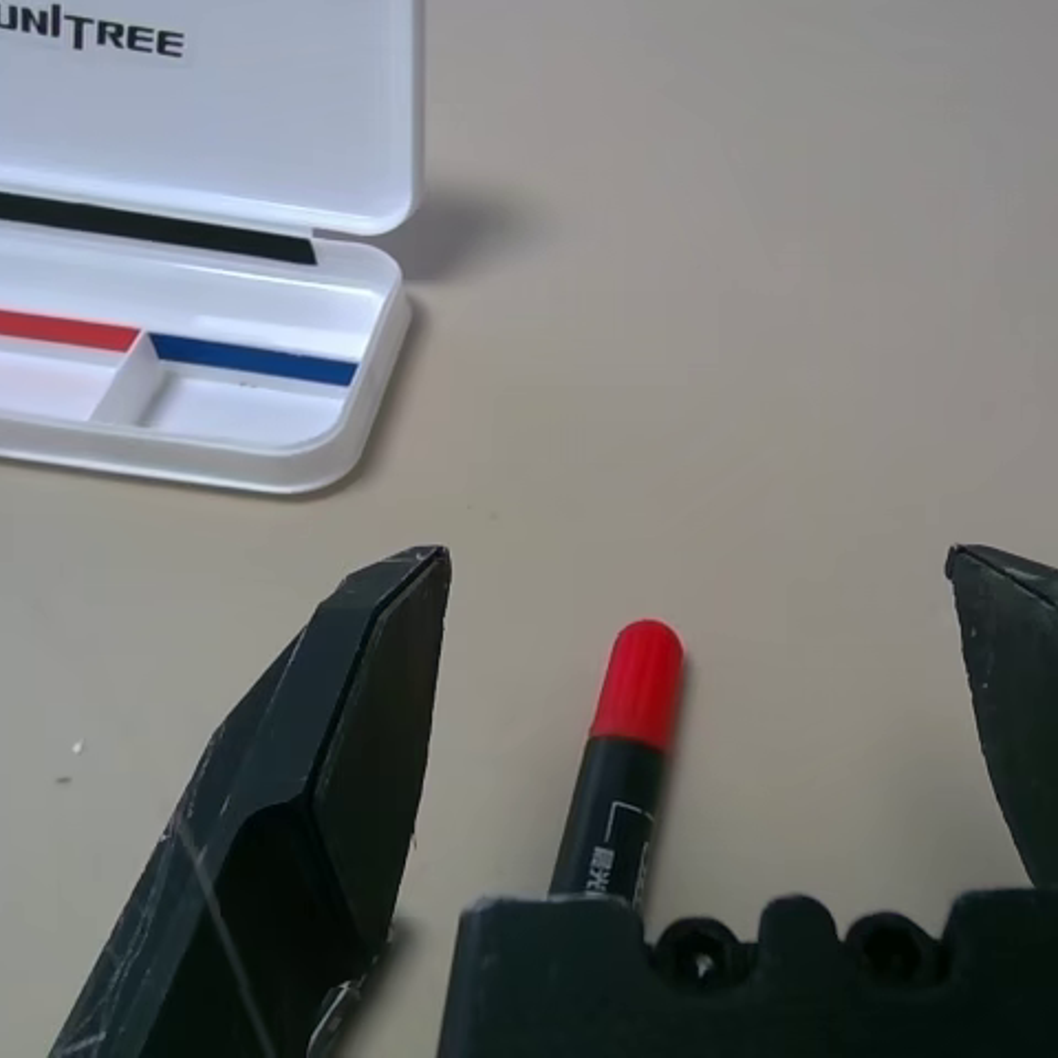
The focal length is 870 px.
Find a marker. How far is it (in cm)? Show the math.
Location: (616, 763)
Endpoints: (584, 753), (666, 770)
Size in the image = √((666 - 584)² + (770 - 753)²) = 84 px
Real size ≈ 1.8 cm
Distance = focal length × real size / size in the image = 870 × 1.8 / 84 = 18.6 cm
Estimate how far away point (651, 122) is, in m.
0.35
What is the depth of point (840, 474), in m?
0.25
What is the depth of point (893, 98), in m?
0.38
